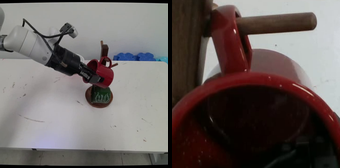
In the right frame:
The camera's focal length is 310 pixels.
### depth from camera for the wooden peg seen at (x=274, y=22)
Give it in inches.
6.2

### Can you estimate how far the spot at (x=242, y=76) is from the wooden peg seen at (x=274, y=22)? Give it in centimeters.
3.4

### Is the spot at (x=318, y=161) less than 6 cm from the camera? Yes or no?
No

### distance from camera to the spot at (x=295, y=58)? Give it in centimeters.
52.5

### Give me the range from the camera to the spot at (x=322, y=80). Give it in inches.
20.2

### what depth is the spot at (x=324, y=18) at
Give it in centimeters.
60.1

